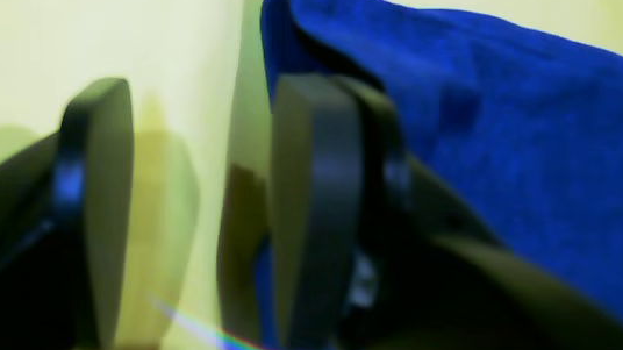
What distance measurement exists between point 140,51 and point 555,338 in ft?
0.357

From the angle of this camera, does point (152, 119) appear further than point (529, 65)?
No

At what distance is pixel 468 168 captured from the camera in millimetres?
195

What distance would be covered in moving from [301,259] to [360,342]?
0.058 feet

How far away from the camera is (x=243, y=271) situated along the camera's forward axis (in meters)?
0.154

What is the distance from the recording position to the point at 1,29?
0.125m

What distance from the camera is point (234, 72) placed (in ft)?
0.511

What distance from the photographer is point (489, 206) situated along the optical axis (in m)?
0.200

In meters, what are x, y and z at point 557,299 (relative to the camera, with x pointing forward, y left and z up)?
(0.072, -0.026, -0.013)

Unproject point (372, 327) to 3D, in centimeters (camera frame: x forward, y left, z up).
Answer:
(9.5, -0.8, -2.2)

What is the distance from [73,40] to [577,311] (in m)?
0.111

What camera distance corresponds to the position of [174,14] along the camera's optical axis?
0.484 ft

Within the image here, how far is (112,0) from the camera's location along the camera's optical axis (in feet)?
0.456

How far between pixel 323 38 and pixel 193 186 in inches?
1.90

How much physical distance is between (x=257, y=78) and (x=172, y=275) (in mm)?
53

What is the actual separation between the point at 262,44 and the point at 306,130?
0.248ft

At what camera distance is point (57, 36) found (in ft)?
0.432

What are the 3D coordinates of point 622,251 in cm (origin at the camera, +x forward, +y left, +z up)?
(23.8, -10.7, -2.7)

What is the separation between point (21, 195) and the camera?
82 mm
